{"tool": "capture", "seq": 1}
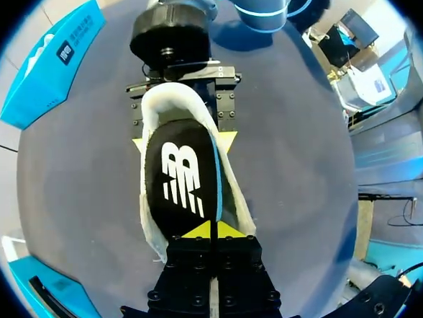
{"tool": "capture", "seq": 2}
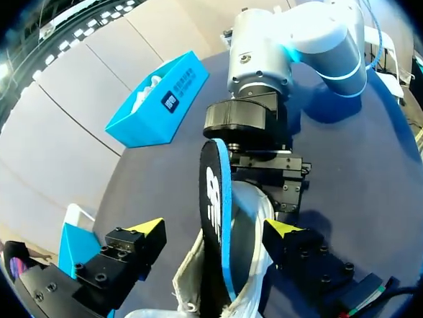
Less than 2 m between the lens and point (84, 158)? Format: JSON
{"estimate": true}
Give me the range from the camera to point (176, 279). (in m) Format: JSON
{"estimate_m": 0.103}
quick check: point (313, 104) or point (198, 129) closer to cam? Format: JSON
{"estimate": "point (313, 104)"}
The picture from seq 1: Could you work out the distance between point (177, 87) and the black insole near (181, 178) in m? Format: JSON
{"estimate_m": 0.064}
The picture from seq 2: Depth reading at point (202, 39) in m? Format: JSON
{"estimate_m": 1.934}
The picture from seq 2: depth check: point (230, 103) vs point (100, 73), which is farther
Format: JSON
{"estimate": "point (100, 73)"}
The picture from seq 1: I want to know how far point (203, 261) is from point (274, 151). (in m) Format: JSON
{"estimate_m": 0.193}
